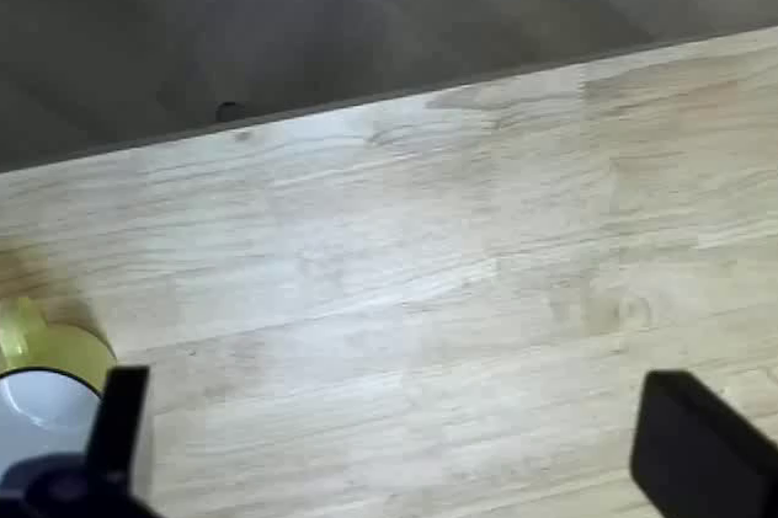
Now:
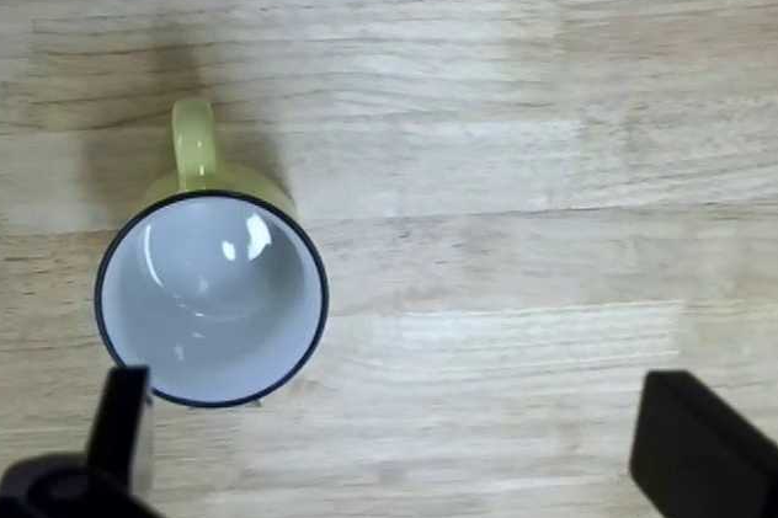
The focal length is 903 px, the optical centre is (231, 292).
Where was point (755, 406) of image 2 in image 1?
[475, 435]
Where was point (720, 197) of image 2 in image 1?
[411, 297]
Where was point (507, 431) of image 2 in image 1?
[300, 476]
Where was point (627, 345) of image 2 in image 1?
[371, 405]
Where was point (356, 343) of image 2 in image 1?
[176, 431]
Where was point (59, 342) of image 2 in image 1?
out of view
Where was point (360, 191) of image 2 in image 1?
[154, 328]
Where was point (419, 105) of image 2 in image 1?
[182, 266]
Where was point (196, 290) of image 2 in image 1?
[50, 412]
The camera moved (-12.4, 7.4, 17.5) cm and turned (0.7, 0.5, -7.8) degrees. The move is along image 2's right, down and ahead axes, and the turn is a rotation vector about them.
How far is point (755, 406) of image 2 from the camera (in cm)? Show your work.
Match in image 1: (475, 435)
Lens distortion: small
Without the rotation = (475, 435) rotated by (-0.7, -0.5, 7.8) degrees = (445, 477)
Shift in x = 445 - 755 = -310 px
Pixels from centre = 445 - 231 = 214 px
Depth = (focal length * move right - pixels from centre * move ahead) / shift = (903 * (-12.4) - 214 * 17.5) / (-310) = (-11197.2 - 3745) / (-310) = -14942.2 / (-310) = 48.2 cm
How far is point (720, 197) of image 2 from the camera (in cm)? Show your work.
Match in image 1: (411, 297)
Lens distortion: small
Without the rotation = (411, 297) rotated by (-0.7, -0.5, 7.8) degrees = (400, 332)
Shift in x = 400 - 720 = -320 px
Pixels from centre = 400 - 231 = 169 px
Depth = (focal length * move right - pixels from centre * move ahead) / shift = (903 * (-12.4) - 169 * 17.5) / (-320) = (-11197.2 - 2957.5) / (-320) = -14154.7 / (-320) = 44.2 cm
